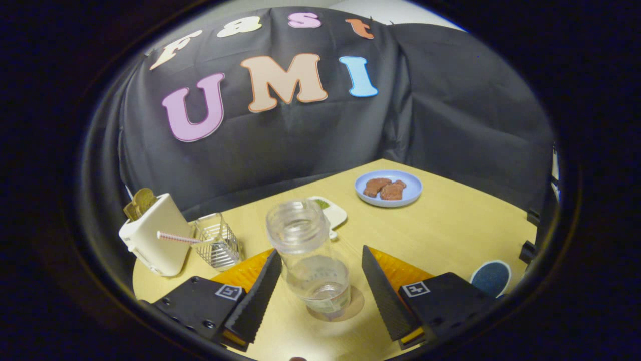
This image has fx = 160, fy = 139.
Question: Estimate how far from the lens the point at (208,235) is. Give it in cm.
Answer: 22.3

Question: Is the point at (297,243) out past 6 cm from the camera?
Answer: Yes.

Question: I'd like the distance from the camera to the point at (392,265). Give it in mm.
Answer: 103

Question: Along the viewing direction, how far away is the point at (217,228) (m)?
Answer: 0.230

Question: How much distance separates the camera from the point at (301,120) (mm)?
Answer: 570

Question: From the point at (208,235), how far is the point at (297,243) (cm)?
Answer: 23.2

